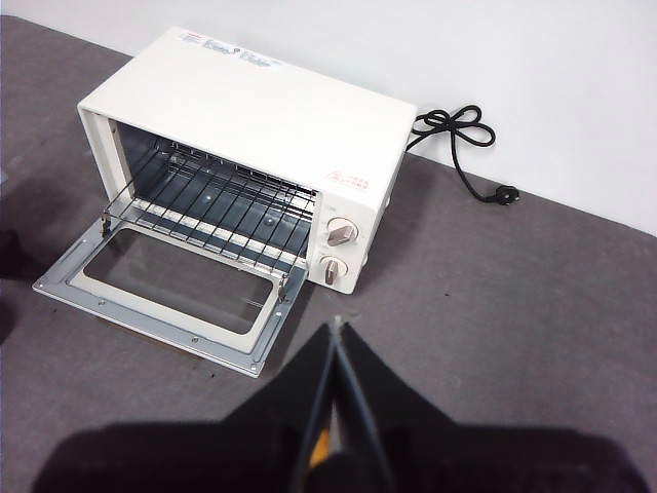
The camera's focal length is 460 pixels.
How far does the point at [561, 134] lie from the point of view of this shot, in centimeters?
around 76.7 centimeters
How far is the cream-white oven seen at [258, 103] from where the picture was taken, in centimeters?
around 57.3 centimeters
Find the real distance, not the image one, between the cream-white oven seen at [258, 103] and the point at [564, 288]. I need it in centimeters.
around 54.3 centimeters
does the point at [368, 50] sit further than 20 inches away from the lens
yep
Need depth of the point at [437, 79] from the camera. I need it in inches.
around 30.2 inches
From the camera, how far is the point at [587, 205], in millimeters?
around 852 millimeters
